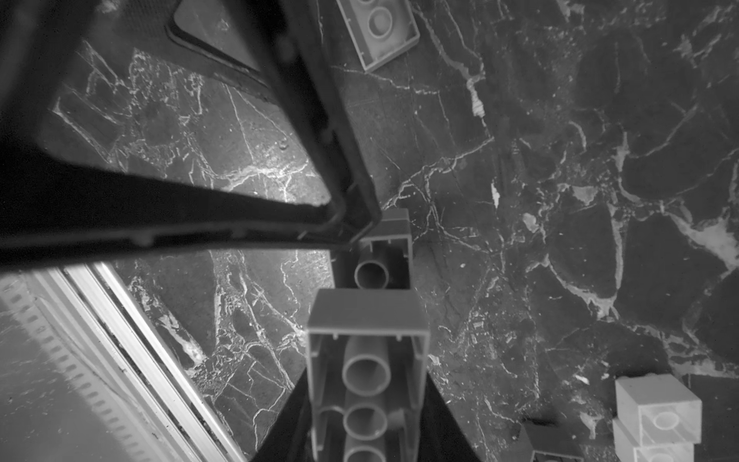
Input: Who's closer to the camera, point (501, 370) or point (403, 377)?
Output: point (403, 377)
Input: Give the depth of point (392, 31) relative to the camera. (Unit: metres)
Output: 0.138
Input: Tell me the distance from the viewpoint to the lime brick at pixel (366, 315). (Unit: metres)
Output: 0.070
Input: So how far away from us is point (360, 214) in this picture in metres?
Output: 0.066
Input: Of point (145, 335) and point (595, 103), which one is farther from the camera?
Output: point (145, 335)
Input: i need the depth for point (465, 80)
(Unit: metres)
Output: 0.147
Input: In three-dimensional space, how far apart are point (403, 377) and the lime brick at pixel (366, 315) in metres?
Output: 0.024
